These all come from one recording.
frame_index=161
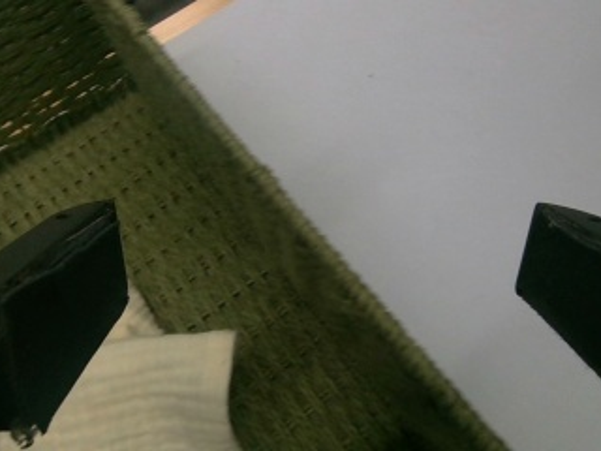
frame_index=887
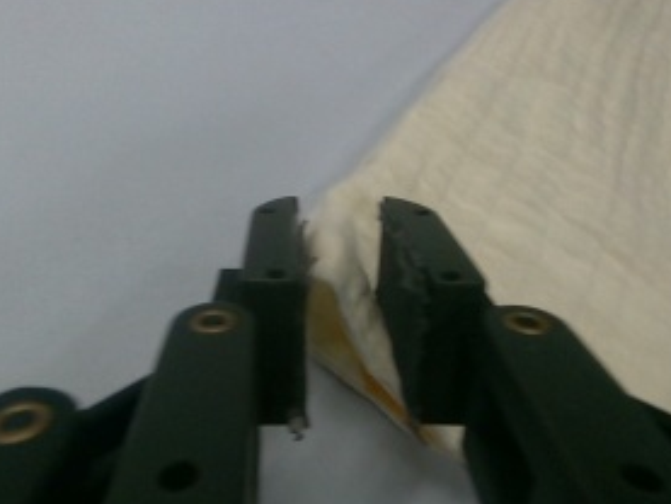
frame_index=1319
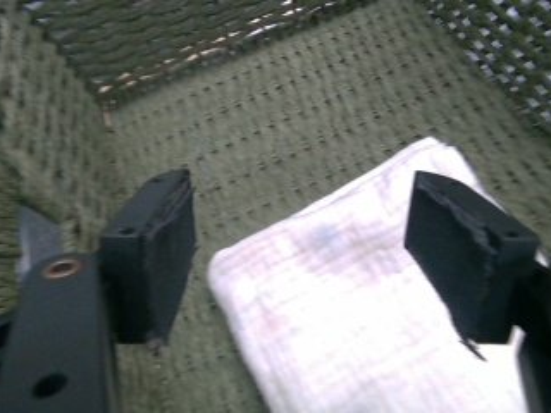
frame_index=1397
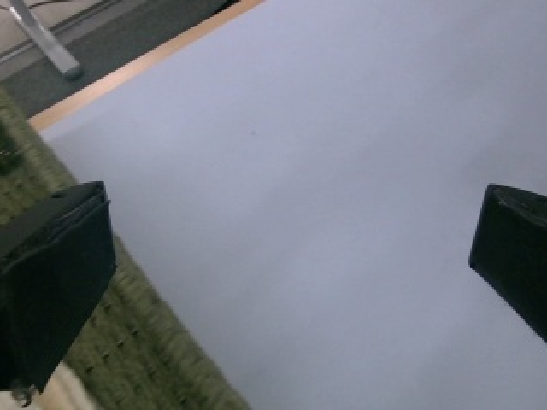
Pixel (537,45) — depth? about 0.352 metres
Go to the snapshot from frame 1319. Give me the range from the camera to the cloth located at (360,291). about 0.176 metres
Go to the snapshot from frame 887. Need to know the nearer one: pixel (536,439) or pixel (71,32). pixel (536,439)
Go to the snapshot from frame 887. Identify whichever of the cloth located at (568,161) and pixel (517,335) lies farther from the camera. the cloth located at (568,161)
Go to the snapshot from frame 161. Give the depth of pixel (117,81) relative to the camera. about 0.294 metres
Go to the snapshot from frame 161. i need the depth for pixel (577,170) about 0.264 metres
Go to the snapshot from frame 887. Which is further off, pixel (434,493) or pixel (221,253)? pixel (221,253)
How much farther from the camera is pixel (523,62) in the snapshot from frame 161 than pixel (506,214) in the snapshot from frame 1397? 0.215 metres
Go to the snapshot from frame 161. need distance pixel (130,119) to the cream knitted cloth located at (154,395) about 0.190 metres
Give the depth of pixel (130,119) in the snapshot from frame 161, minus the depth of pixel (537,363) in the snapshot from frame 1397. 0.070 metres
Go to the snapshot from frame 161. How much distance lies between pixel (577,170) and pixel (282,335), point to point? about 0.216 metres
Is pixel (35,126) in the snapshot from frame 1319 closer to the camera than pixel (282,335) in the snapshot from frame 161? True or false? true
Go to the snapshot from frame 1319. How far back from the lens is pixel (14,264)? about 0.123 metres
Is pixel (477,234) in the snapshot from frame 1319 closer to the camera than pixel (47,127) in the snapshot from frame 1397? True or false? true
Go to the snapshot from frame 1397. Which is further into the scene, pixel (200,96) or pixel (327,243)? pixel (200,96)
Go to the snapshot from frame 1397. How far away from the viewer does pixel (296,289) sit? about 0.242 metres
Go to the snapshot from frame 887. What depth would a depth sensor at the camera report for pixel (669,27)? about 0.192 metres
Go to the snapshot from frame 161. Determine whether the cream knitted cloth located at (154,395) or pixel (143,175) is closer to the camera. the cream knitted cloth located at (154,395)
